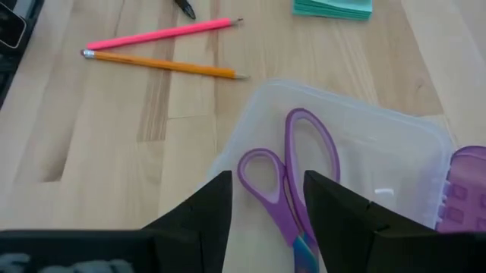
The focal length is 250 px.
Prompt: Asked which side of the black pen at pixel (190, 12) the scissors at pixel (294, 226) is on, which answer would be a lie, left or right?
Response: left

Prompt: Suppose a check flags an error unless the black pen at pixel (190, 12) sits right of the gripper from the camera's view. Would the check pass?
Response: no

